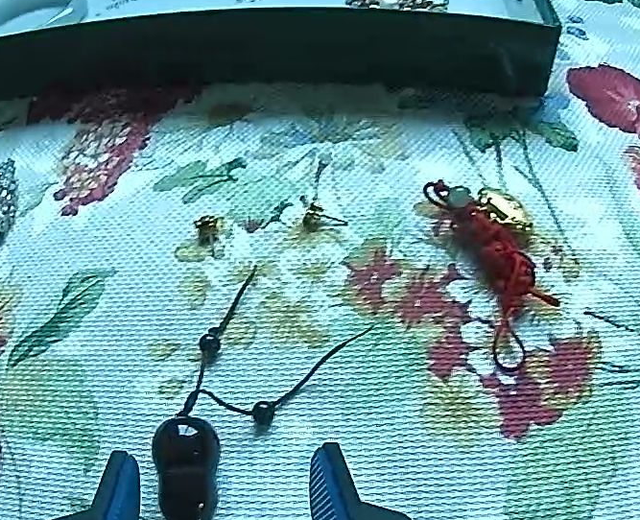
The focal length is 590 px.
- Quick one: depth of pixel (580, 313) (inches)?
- about 6.6 in
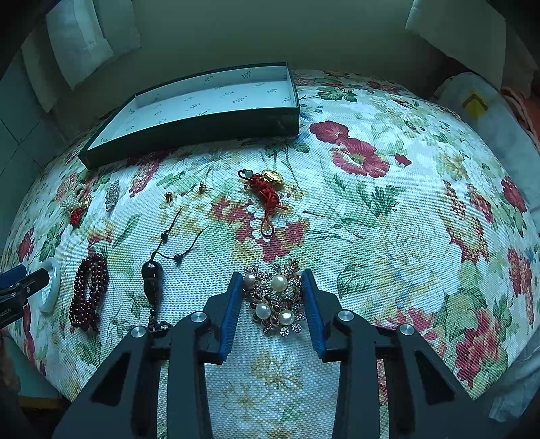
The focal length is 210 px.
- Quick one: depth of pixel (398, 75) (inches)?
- about 17.2 in
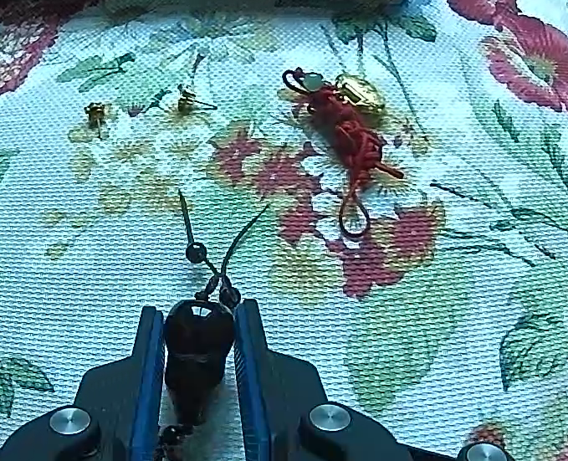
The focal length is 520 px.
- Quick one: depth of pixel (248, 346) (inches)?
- about 4.1 in
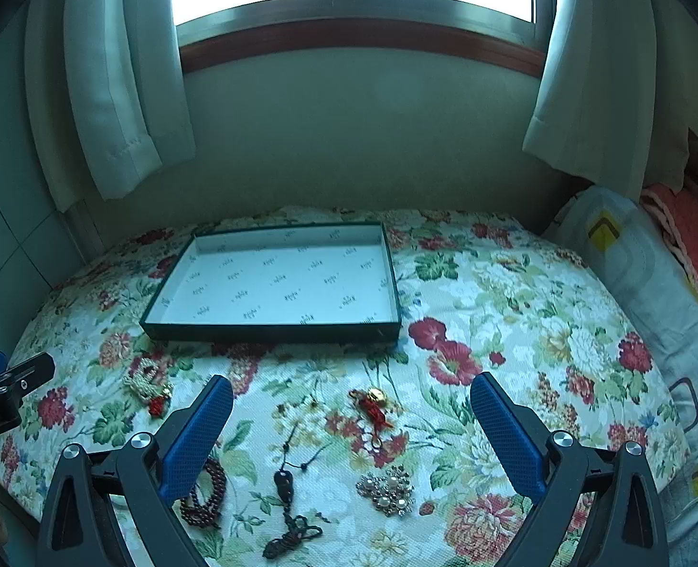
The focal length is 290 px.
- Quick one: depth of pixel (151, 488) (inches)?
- about 1.9 in
